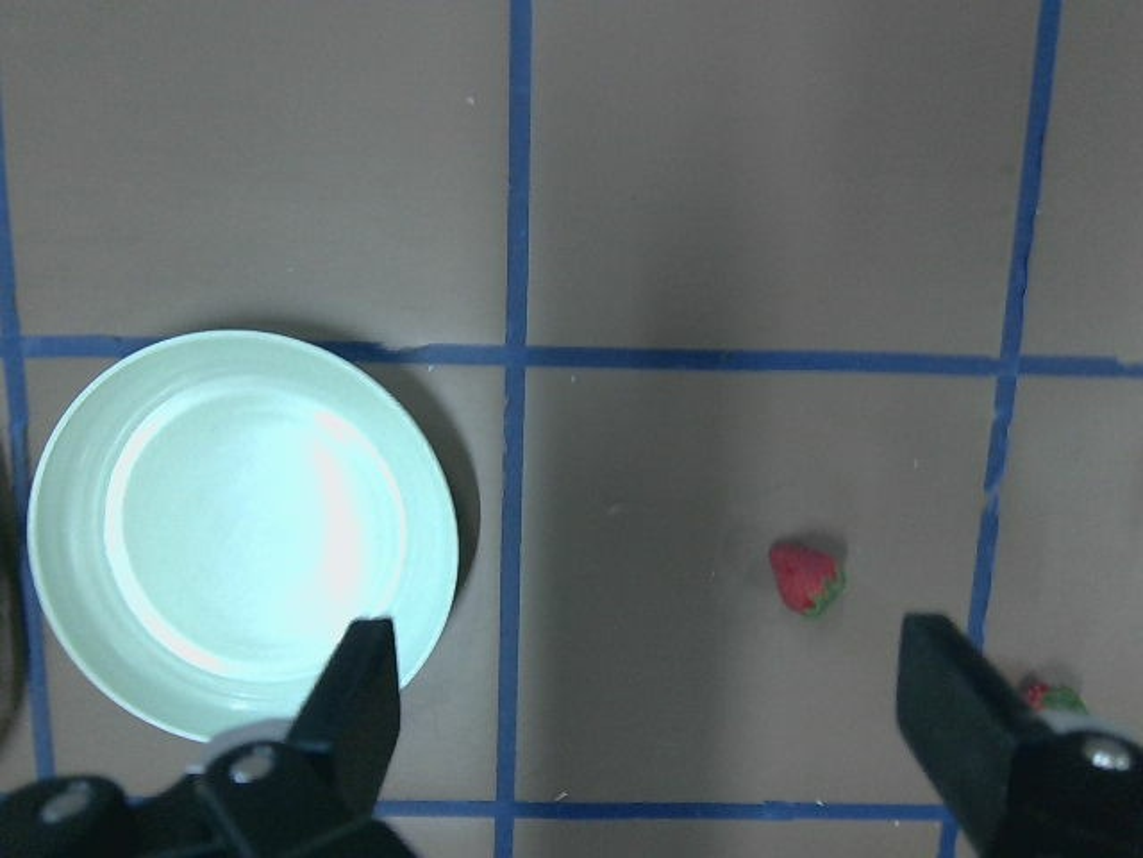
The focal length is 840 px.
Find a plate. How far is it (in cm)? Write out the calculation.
Position in the image: (240, 499)
Opposite edges: (36, 580), (439, 470)
Apparent size = √((439 - 36)² + (580 - 470)²) = 418 px
True size ≈ 19.6 cm
Distance = focal length × true size / apparent size = 840 × 19.6 / 418 = 39.4 cm
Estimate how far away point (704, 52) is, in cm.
37.8
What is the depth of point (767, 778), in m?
0.441
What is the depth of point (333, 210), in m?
0.386
